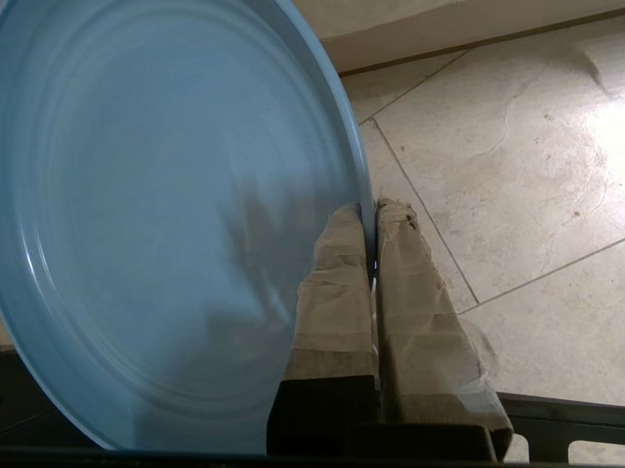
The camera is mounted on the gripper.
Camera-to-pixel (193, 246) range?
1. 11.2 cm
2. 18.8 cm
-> 2. 18.8 cm
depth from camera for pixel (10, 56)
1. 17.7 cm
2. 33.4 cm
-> 1. 17.7 cm
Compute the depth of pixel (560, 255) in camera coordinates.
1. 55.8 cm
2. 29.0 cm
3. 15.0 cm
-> 1. 55.8 cm
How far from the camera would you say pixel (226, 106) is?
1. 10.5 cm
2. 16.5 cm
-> 2. 16.5 cm
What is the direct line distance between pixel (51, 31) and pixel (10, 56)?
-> 2.0 cm.
